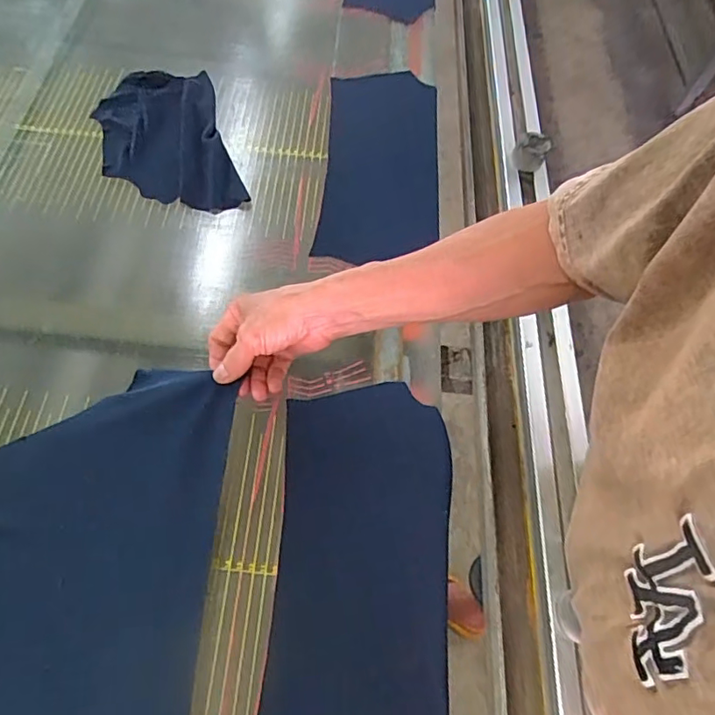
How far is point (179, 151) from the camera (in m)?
0.694
